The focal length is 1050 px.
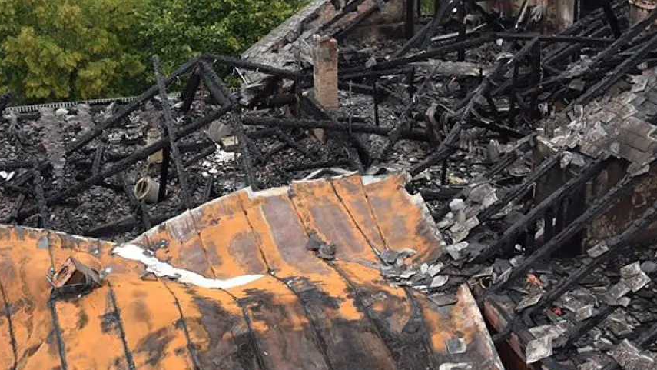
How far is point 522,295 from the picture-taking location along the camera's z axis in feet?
37.7

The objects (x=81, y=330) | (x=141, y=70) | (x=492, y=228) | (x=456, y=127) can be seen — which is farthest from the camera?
(x=141, y=70)

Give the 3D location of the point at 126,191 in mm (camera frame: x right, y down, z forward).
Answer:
(-3363, 100, 17597)

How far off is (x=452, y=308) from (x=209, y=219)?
342 centimetres

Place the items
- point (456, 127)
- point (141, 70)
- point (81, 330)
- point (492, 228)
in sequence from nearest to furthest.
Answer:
point (81, 330)
point (492, 228)
point (456, 127)
point (141, 70)

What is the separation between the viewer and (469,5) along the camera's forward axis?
25.8 m

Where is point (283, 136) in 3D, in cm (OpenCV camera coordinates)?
(-80, -88, 1896)

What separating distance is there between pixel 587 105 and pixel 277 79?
9.03m

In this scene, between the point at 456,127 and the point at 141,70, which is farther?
the point at 141,70

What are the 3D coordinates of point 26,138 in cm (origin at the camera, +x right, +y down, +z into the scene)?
(-601, -94, 2109)

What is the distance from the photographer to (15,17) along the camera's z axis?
35.4 m

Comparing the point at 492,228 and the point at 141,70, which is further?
the point at 141,70

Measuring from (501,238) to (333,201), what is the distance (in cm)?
237

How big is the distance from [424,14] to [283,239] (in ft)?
61.9

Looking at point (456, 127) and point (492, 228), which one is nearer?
point (492, 228)

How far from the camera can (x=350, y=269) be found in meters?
12.0

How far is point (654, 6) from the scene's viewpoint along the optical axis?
69.9 feet

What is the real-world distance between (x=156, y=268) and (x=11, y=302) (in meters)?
1.69

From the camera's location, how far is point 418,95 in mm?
20363

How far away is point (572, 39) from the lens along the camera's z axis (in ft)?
64.2

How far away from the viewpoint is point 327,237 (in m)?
12.7

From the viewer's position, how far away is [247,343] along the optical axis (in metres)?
10.3

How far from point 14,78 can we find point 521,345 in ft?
94.4
